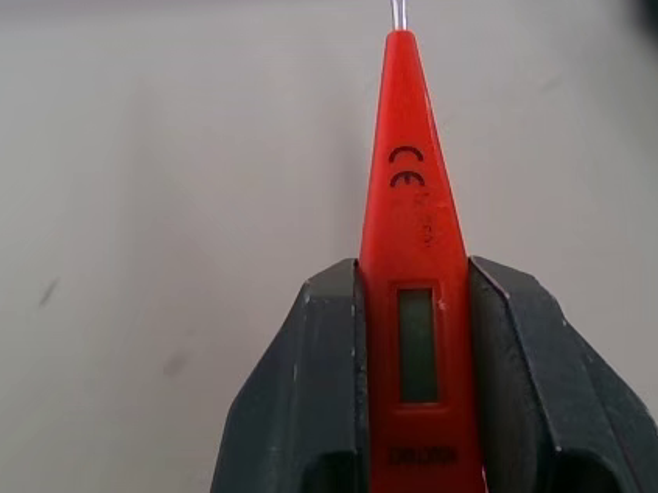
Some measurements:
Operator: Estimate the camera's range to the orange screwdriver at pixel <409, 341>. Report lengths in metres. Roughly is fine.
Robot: Estimated at 0.08m.
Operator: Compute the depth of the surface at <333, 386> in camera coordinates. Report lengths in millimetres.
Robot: Somewhere near 66mm.
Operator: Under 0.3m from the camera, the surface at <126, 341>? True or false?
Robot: True.
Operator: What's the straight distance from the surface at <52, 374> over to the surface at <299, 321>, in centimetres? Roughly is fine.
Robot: The distance is about 7cm.
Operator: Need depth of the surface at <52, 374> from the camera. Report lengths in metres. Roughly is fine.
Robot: Depth: 0.12m.
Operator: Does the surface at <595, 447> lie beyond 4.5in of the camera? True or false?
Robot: False.
